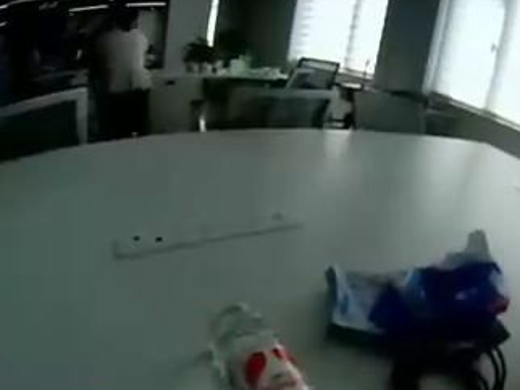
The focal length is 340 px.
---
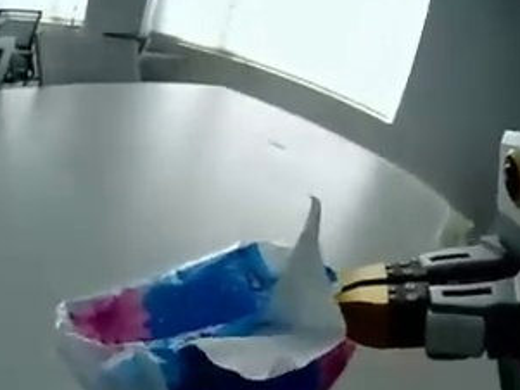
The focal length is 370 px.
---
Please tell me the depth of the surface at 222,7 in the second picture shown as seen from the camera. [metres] 2.21m
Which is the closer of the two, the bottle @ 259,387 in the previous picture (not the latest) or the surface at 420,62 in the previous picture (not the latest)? The bottle @ 259,387 in the previous picture (not the latest)
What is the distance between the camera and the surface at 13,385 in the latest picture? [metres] 0.17m
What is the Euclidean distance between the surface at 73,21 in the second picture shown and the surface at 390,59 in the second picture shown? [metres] 2.61m
